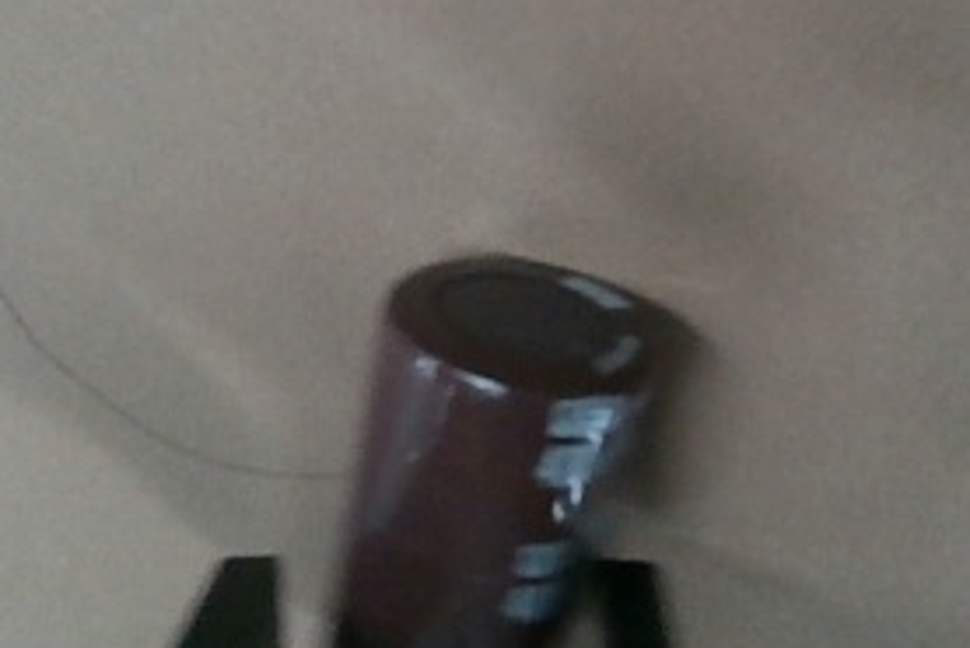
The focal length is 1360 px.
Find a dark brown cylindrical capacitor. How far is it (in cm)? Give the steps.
Pixel: (516, 373)
Edges: (350, 517), (575, 582)
Size in pixels = √((575 - 350)² + (582 - 517)²) = 234 px
Actual size ≈ 2.4 cm
Depth = focal length · actual size / size in pixels = 1360 · 2.4 / 234 = 13.9 cm
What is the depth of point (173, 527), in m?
0.181
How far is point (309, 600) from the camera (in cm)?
17.9
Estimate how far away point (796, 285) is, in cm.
14.9
